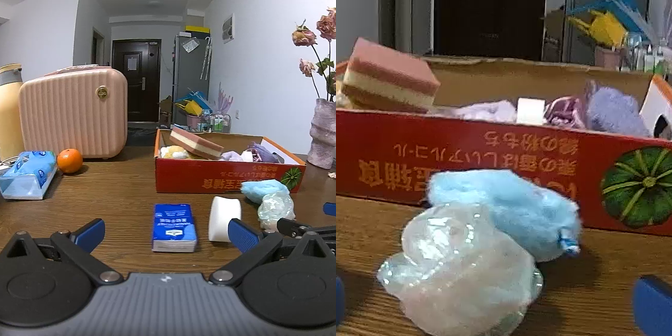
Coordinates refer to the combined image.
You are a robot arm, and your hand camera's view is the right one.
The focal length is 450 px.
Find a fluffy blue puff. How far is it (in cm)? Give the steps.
Position in the image: (506, 211)
Opposite edges: (442, 172), (579, 244)
Span in pixels = √((579 - 442)² + (244 - 172)²) = 155 px
Physical span ≈ 8.2 cm
Depth = focal length × physical span / span in pixels = 450 × 8.2 / 155 = 23.8 cm
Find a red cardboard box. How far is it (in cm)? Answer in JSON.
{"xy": [489, 141], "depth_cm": 28.7}
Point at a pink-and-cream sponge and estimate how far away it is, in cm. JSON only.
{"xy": [389, 77], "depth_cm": 32.2}
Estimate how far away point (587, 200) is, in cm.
29.3
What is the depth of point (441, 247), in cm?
19.0
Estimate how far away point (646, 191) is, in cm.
28.3
